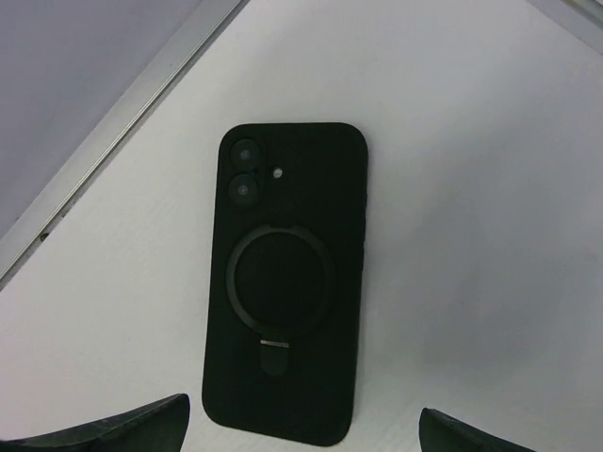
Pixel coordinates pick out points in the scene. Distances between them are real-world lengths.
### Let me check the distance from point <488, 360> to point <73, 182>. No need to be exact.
24 centimeters

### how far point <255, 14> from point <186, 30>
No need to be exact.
4 centimeters

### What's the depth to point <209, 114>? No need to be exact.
18 centimeters

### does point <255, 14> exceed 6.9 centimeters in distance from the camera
Yes

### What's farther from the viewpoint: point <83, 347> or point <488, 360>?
Point <83, 347>

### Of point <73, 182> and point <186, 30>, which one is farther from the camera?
Point <73, 182>

